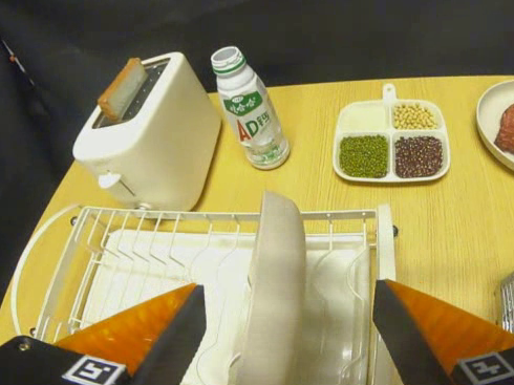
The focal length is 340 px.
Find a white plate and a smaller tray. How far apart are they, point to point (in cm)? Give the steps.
White plate: at (511, 91), depth ≈ 47.7 cm
Smaller tray: at (366, 115), depth ≈ 52.1 cm
Gap across the image ≈ 24.8 cm
Depth gap = 52.1 − 47.7 = 4.4 cm
Total distance = √(gap across the image² + depth gap²) = √(24.8² + 4.4²) = 25.2 cm
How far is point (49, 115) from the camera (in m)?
0.81
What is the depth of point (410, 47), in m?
0.60
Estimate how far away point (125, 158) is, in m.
0.36
